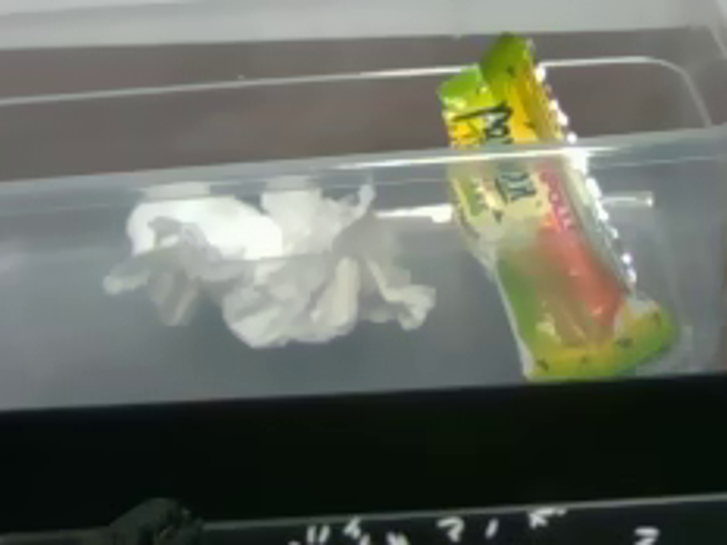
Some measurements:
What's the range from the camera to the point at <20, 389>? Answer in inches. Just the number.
14.1
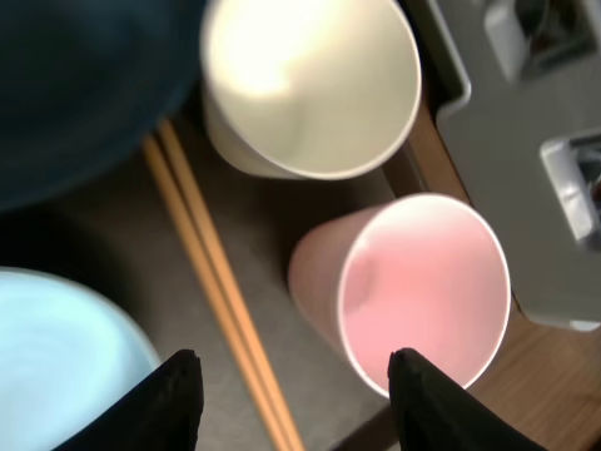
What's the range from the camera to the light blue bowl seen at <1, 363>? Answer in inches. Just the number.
6.6
